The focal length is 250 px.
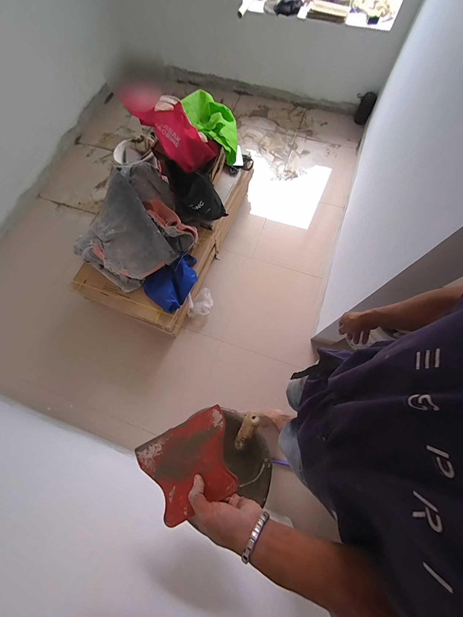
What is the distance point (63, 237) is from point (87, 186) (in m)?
0.41

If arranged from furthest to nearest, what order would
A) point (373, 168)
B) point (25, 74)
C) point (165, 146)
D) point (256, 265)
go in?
point (25, 74)
point (256, 265)
point (373, 168)
point (165, 146)

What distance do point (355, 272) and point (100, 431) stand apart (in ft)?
5.09

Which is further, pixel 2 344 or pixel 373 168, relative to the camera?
pixel 2 344

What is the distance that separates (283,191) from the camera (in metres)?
1.91

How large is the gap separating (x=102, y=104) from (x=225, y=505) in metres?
2.71

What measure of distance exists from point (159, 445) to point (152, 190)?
1166 mm

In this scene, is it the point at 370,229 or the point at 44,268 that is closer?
the point at 370,229

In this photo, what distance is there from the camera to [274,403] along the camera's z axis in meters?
1.41

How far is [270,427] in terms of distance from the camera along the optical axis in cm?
122.8

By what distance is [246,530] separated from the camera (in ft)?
1.12

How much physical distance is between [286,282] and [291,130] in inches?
48.97

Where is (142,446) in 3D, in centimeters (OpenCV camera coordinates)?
(-16.1, 25.1, 44.7)

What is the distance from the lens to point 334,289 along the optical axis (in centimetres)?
134.9

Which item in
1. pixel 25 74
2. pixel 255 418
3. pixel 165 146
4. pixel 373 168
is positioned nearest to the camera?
pixel 255 418

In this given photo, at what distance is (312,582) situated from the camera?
0.31 m

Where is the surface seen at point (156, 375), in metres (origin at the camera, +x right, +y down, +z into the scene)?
(-0.441, 0.392, 1.436)

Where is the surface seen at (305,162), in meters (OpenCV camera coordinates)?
(0.579, -1.142, 1.924)

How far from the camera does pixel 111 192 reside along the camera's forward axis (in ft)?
3.63

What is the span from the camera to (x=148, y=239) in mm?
1172

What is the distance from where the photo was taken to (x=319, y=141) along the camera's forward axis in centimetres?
191.2

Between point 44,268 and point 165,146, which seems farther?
point 44,268

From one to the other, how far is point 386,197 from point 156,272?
1052 millimetres
